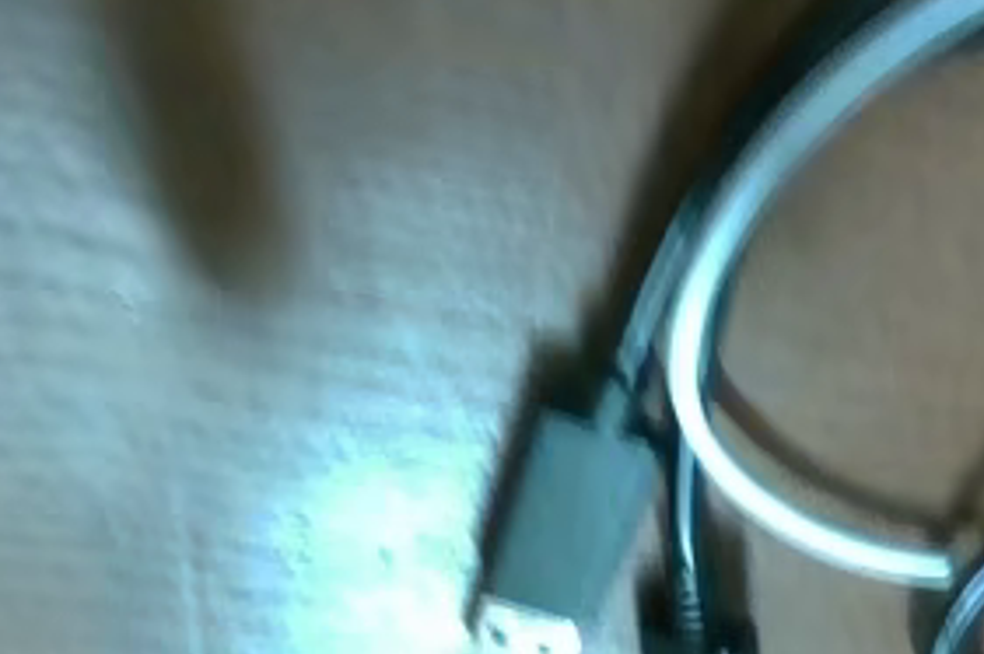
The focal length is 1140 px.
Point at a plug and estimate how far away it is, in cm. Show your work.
Location: (579, 484)
Opposite edges: (499, 511), (621, 563)
Size in pixels = sqrt((621 - 499)^2 + (563 - 511)^2) = 133 px
Real size: about 1.6 cm
Distance from the camera = focal length * real size / size in pixels = 1140 * 1.6 / 133 = 13.7 cm
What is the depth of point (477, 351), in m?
0.125
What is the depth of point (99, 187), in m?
0.109
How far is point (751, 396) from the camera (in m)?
0.134
